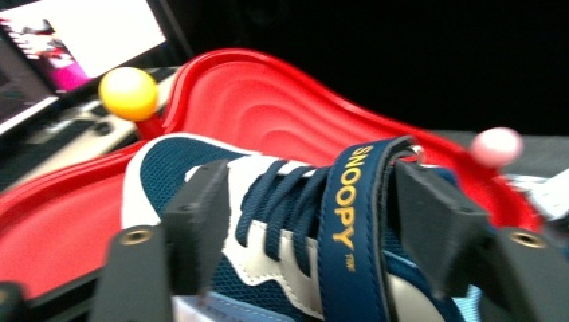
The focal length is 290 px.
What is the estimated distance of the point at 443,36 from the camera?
1.191 m

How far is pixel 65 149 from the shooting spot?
1.156m

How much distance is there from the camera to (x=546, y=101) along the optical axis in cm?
123.3

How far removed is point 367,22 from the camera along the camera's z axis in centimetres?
125.7

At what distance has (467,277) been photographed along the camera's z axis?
70mm

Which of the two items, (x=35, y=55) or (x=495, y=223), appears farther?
(x=35, y=55)

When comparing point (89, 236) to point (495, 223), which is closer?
point (89, 236)

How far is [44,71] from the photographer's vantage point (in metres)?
1.231

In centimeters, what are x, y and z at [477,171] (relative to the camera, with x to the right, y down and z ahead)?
(16.6, 0.8, 25.0)

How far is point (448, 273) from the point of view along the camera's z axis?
0.232 ft

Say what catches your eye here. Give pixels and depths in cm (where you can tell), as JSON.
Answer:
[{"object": "blue strap", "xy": [349, 207], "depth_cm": 9.7}, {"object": "red shelf", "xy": [269, 101], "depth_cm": 26.4}, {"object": "yellow ball", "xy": [128, 94], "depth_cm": 16.8}, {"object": "pink ball", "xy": [494, 145], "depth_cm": 22.7}, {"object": "sneaker", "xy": [289, 222]}]

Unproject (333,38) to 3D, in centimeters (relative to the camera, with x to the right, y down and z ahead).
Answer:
(22.9, -57.9, 136.7)

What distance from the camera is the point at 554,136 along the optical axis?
1331 millimetres

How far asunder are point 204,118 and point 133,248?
18.1 cm

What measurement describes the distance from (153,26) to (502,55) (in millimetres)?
1599

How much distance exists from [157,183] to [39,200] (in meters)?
0.073

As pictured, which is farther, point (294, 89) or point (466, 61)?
point (466, 61)

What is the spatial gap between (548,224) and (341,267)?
0.556 m
